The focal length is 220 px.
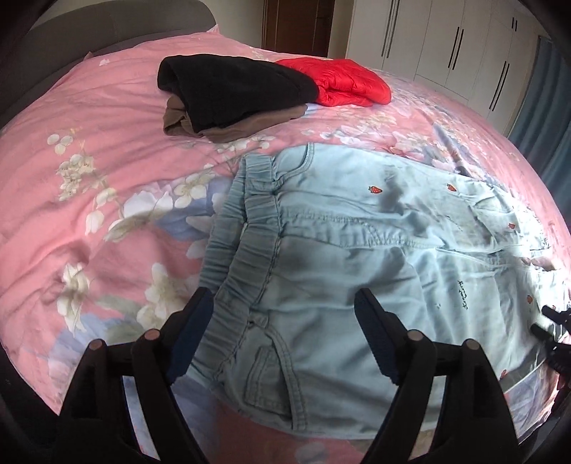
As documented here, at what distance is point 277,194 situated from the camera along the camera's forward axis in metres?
0.22

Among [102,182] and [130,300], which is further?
[102,182]

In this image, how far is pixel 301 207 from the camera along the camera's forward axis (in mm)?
217

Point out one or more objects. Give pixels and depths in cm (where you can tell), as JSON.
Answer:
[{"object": "pink floral bedspread", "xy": [89, 143]}, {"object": "folded red jacket", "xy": [343, 80], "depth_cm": 36.9}]

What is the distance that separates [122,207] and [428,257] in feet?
1.14

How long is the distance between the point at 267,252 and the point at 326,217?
6.9 centimetres

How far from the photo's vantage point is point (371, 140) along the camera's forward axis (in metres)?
0.34

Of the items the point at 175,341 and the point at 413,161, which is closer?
the point at 175,341

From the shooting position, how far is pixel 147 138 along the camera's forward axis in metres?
0.30

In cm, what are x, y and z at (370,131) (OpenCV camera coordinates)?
(15.9, -19.3, 36.0)

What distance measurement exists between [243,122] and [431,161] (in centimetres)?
34.4

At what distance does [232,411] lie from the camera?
11.0 cm

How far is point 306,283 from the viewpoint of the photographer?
17.2 centimetres

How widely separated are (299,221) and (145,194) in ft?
0.62

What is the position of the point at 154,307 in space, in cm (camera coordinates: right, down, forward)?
(-11.0, 6.2, 15.1)

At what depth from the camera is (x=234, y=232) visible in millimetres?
197

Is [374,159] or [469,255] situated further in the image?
[374,159]

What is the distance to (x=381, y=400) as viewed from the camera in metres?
0.11
